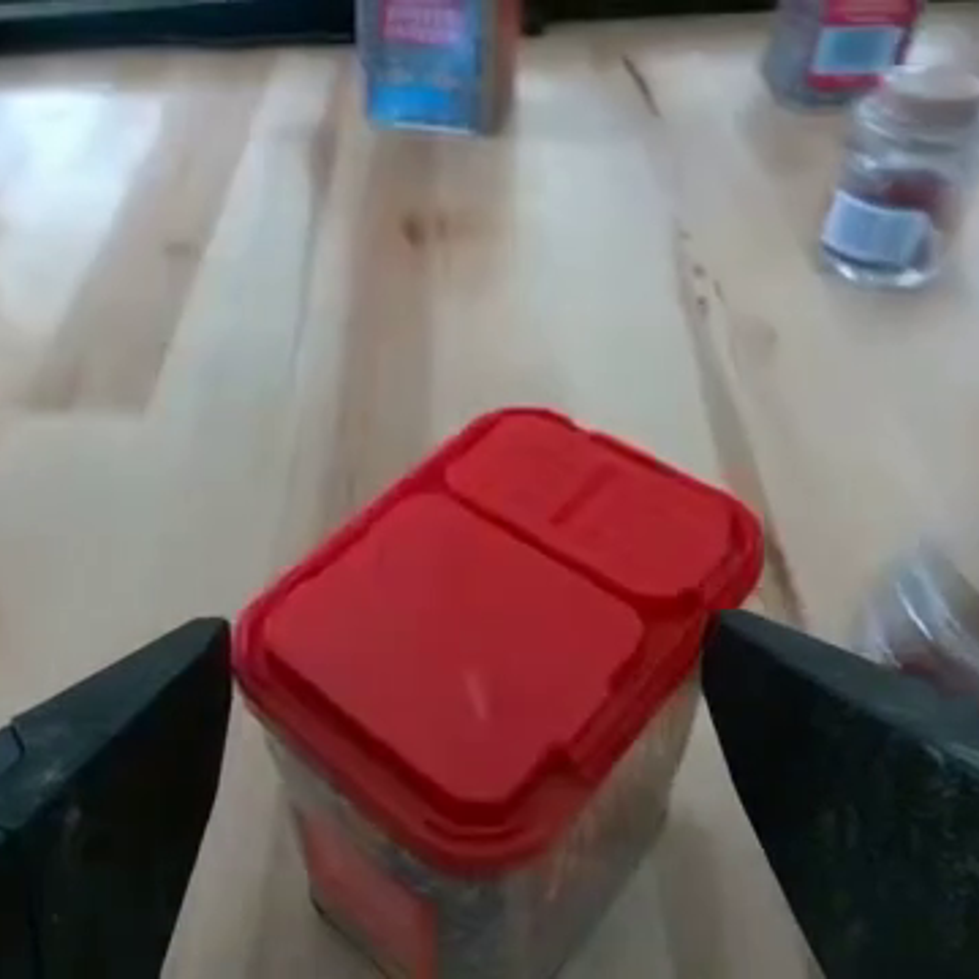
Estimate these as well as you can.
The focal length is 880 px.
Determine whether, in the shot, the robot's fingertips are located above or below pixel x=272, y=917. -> above
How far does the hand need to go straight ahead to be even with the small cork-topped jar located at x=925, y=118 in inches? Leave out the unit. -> 7.2
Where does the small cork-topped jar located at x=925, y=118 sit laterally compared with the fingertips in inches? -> 5.9 right
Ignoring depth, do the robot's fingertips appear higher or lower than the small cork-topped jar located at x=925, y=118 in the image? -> lower
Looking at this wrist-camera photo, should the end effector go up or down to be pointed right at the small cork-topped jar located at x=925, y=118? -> up
